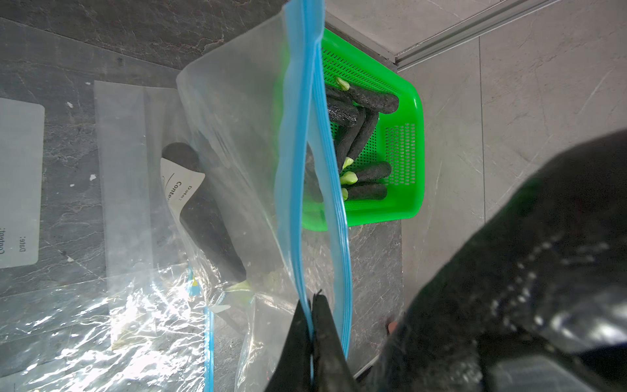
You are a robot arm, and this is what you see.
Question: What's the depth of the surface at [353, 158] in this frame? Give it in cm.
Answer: 44.8 cm.

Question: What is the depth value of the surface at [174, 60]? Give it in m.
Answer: 0.275 m.

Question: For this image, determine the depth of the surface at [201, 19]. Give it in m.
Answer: 0.296 m.

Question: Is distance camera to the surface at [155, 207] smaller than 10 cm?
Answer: Nope.

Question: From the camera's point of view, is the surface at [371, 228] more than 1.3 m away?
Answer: Nope.

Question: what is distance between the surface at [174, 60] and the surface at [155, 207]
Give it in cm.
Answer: 17.3 cm.

